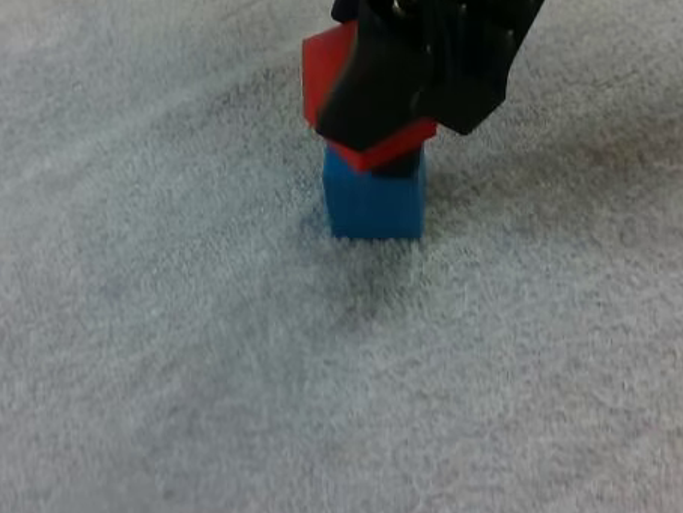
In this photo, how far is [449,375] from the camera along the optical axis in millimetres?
349

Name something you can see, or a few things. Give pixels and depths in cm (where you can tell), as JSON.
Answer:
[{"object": "blue cube", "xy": [375, 199], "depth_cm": 37.7}, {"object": "white mat", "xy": [118, 282], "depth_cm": 40.3}, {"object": "red cube", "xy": [330, 72]}]

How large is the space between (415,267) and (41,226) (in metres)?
0.175

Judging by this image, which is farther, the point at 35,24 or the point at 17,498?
the point at 35,24

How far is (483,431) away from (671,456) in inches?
2.64

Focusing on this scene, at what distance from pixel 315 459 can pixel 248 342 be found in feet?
0.197

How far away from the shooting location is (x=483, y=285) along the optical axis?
0.366m

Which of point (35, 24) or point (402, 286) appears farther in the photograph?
point (35, 24)

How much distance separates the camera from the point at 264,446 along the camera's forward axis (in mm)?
347

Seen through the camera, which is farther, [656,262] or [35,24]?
[35,24]

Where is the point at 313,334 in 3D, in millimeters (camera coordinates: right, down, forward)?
(-11, 32, 372)

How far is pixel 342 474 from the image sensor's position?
0.336 m

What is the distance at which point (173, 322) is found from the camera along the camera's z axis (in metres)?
0.386

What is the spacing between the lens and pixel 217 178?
432 millimetres

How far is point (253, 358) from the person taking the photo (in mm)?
370

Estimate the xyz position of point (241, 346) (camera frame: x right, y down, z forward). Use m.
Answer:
(-0.041, 0.037, 0.374)

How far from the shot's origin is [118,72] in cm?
48.8

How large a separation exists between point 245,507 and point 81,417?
0.079m
